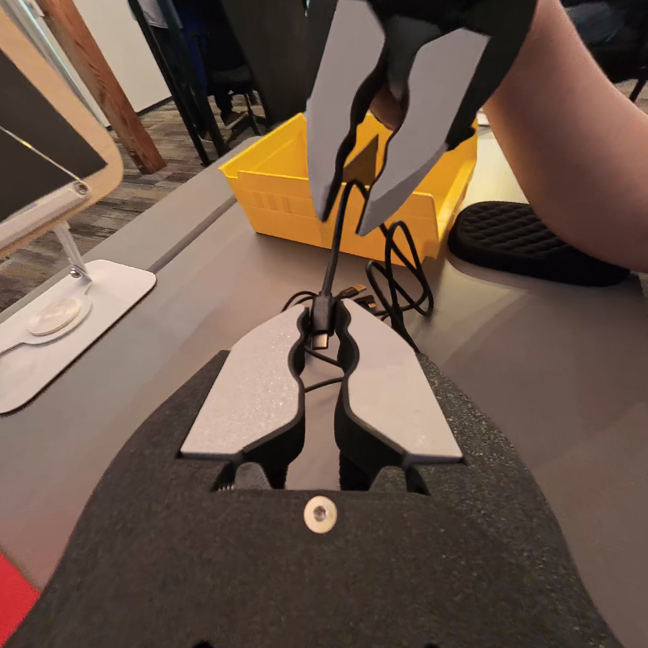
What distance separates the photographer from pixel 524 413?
0.22 meters

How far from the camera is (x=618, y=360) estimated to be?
0.24 m

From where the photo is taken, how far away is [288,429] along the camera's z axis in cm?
6.9

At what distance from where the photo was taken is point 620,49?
1.27m

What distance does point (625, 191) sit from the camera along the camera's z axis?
0.758ft

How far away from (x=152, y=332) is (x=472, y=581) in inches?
14.74

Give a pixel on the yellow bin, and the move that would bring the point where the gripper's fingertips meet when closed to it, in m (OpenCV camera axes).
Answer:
[280,196], offset (-0.054, -0.154, 0.203)

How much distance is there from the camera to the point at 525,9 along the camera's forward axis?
10.9 cm

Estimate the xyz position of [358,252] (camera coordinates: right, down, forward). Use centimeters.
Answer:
(4.6, -9.5, 36.5)

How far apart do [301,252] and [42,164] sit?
10.92 inches

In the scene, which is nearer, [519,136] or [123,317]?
[519,136]

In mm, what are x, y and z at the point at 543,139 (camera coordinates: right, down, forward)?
(184, -155, 228)

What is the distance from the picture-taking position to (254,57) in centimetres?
104.3

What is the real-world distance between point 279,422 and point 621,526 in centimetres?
25.1

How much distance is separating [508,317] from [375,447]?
28.4 centimetres

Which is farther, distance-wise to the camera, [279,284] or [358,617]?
[279,284]

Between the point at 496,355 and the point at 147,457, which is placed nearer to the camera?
the point at 147,457

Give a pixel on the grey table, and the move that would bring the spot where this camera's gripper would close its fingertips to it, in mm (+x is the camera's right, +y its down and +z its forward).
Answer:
[175, 350], offset (-168, 39, 167)

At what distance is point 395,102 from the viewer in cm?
16.5
